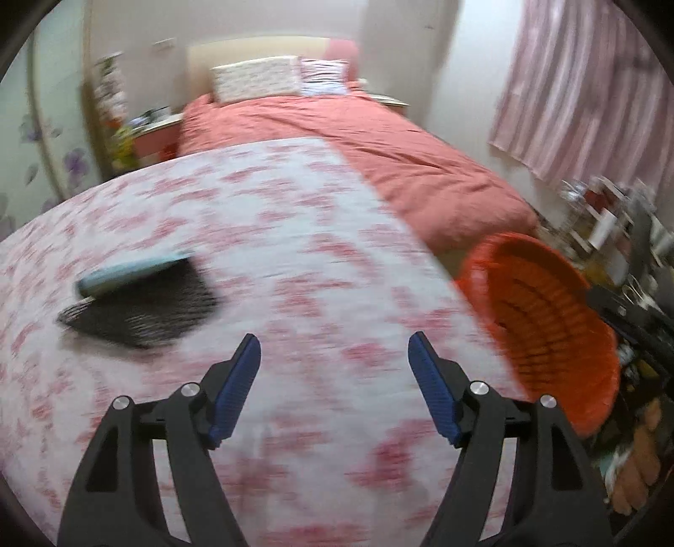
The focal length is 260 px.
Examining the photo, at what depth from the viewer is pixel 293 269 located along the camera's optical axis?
0.199 meters

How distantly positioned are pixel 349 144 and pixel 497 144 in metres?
1.847

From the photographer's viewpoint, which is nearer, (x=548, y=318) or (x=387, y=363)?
(x=387, y=363)

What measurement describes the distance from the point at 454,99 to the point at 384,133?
1.807 m

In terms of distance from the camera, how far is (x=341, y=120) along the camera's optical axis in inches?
51.11

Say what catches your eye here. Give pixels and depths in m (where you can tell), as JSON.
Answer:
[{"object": "dark mesh pouch", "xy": [143, 307]}, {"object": "pale blue-green strip", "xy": [127, 274], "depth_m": 0.152}]

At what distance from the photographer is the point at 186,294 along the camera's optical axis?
0.556 ft

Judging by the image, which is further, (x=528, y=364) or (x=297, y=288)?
(x=528, y=364)

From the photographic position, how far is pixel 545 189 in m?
1.641

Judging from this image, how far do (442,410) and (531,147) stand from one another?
8.387ft

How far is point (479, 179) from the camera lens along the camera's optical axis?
3.141 feet

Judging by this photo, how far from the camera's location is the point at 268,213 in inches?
9.51

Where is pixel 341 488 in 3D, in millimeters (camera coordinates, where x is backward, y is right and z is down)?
(-104, 3, 114)

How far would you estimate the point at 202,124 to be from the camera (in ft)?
3.661

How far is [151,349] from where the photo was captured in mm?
139

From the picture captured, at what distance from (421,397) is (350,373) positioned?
48mm

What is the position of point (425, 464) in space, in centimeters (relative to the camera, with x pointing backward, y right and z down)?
(-11.4, 5.2, 11.0)

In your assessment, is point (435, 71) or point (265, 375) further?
point (435, 71)
